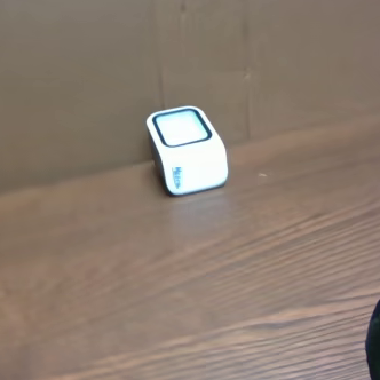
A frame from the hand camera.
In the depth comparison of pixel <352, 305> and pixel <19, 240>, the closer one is pixel <352, 305>.
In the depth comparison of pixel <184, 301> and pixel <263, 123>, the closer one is pixel <184, 301>.
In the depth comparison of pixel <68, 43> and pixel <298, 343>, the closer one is pixel <298, 343>.
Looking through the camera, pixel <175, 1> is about 0.552 meters away.
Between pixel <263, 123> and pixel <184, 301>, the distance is 0.430 meters.
